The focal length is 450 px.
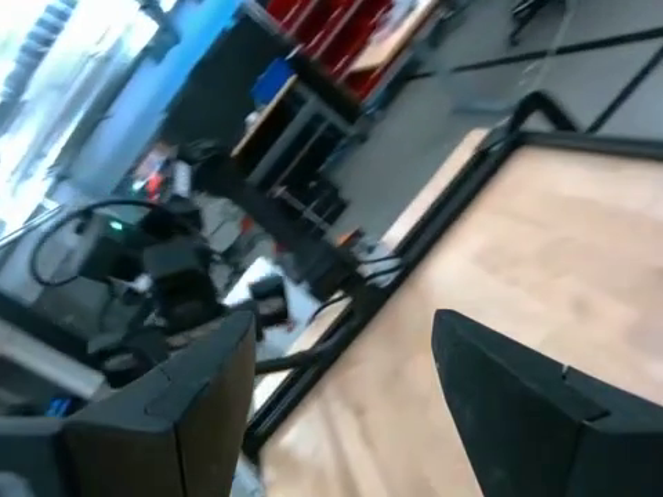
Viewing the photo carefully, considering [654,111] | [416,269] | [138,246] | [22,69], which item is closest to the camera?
[138,246]

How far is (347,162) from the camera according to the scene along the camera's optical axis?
4.628 metres

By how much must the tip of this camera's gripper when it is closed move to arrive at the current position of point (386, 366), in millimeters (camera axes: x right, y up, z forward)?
(80, -163, 583)

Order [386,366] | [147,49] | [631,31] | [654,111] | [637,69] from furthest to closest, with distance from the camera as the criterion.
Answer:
[147,49] > [631,31] > [637,69] > [654,111] > [386,366]

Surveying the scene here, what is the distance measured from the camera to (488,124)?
278.0cm

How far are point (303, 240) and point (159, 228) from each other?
0.330 metres

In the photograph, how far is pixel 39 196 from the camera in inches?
173.69

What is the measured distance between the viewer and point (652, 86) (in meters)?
1.867

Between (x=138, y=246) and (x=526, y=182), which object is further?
(x=526, y=182)

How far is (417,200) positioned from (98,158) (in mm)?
4396

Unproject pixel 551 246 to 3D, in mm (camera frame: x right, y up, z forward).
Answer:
(274, 3, 577)

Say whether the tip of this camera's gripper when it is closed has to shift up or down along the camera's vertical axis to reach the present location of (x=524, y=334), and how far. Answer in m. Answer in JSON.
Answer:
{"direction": "down", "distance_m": 0.081}

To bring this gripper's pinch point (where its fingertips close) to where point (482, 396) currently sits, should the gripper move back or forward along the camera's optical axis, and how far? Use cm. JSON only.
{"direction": "back", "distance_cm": 2.6}

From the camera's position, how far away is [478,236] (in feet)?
2.320

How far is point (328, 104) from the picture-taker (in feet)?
14.580

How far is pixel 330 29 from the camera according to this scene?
4.223 metres

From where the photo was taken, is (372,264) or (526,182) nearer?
(526,182)

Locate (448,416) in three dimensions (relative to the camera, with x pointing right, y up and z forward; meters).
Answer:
(0.139, -0.201, 0.543)

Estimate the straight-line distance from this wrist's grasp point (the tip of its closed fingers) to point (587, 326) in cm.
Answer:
45.0

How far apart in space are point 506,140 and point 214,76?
13.597 feet

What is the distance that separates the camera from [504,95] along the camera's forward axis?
2.815 meters

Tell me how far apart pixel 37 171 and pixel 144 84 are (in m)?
1.415

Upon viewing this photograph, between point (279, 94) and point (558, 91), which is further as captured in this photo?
point (279, 94)

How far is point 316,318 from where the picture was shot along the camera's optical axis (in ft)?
3.151

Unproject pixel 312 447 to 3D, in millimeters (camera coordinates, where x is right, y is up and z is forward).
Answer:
(-31, -322, 715)

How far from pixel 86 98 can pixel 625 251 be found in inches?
190.67

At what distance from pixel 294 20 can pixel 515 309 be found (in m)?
4.285
